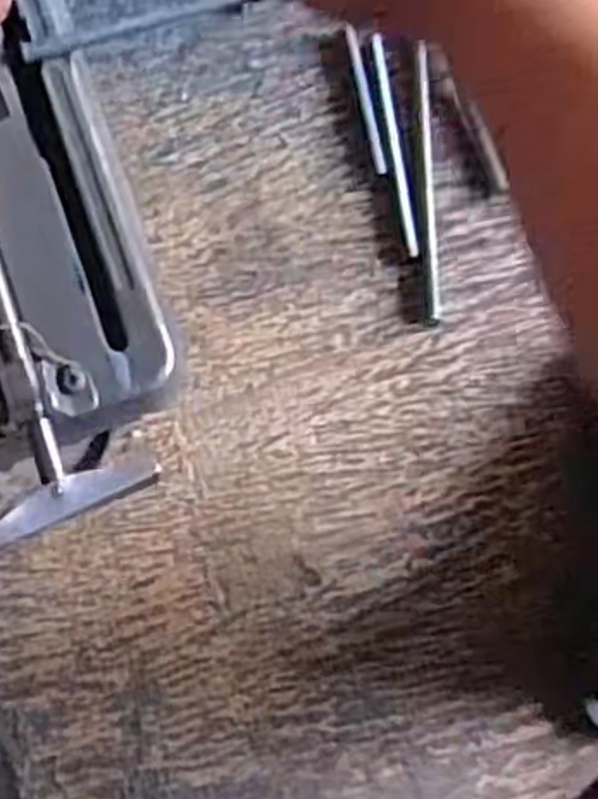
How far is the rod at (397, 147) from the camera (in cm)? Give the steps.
Endpoints: (375, 34), (413, 259)
Physical span ≈ 16.4 cm
Span in the image = √((413 - 375)² + (259 - 34)²) = 228 px
Focal length ≈ 990 px
Depth = focal length × physical span / span in the image = 990 × 16.4 / 228 = 71.2 cm
